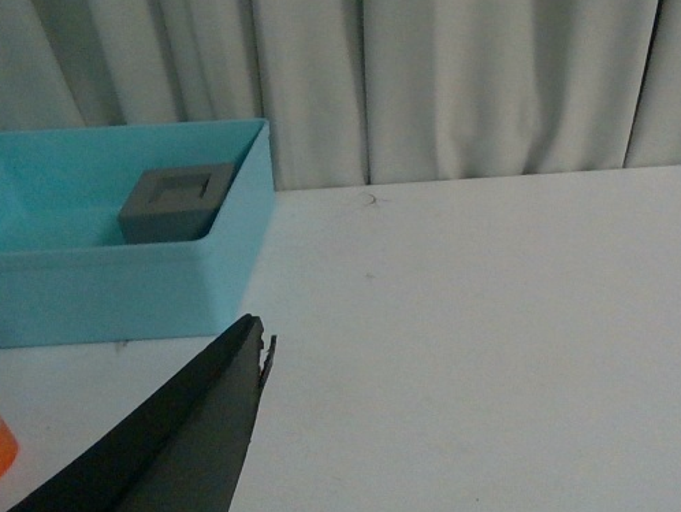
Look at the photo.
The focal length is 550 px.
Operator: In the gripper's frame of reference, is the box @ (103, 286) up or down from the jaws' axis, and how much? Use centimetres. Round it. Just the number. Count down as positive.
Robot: 20
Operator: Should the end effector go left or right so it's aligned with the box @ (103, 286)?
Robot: left
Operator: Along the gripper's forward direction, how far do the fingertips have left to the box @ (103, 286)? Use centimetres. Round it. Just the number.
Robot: 25
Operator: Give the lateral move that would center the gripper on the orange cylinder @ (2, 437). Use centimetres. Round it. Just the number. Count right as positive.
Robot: -28
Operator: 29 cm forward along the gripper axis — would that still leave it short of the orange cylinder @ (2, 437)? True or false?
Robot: False
